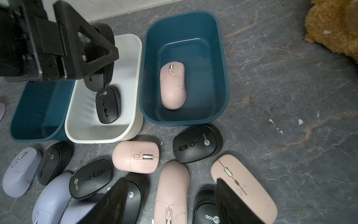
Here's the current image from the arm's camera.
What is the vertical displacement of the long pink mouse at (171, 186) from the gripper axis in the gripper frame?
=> Down 117 millimetres
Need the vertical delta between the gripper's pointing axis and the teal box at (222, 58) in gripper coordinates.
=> Up 67 millimetres
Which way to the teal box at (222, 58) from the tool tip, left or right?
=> Right
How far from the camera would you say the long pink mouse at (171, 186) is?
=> Approx. 218 millimetres
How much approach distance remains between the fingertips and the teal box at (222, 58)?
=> Approx. 187 millimetres
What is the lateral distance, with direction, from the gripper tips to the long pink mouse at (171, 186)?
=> Left 3 millimetres
